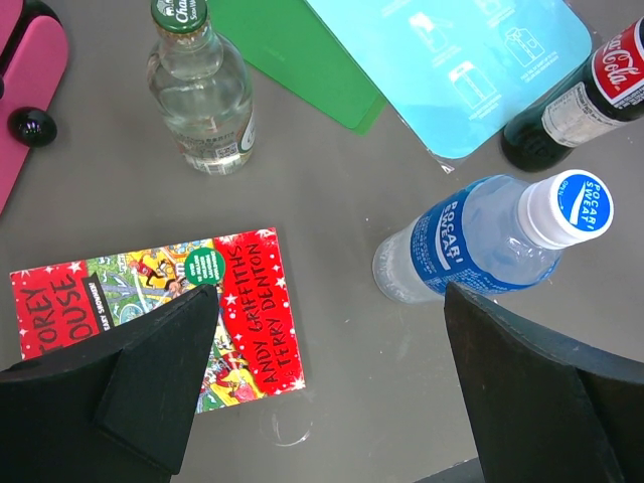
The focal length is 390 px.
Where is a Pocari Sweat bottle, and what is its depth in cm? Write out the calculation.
Pixel: (497, 236)
Edge pixels: (482, 180), (503, 292)
Size in the image = √((503 − 482)² + (292 − 180)²) = 114 px
Physical size ≈ 5.9 cm
Distance from the camera = focal length × physical size ÷ size in the image = 390 × 5.9 ÷ 114 = 20.2 cm
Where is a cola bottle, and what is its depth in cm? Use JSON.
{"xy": [600, 98], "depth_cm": 28.5}
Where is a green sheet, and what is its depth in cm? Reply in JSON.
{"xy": [280, 37], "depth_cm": 37.8}
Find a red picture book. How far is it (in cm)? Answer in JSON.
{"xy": [67, 302], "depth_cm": 29.1}
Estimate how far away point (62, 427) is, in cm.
6.6
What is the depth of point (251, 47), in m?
0.372
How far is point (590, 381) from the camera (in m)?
0.063
